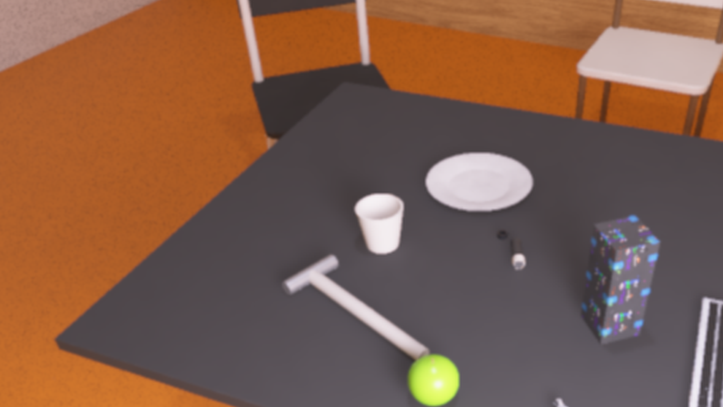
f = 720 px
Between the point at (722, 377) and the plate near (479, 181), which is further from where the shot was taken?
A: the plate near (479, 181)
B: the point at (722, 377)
A
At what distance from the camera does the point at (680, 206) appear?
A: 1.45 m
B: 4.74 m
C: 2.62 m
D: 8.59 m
A
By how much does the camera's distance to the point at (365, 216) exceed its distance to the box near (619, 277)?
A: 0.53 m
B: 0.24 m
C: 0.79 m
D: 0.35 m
D
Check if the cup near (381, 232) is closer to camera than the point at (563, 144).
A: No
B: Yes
B
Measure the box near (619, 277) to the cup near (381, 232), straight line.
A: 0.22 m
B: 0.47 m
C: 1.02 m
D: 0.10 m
B
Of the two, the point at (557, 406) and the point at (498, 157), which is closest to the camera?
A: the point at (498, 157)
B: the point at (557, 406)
B
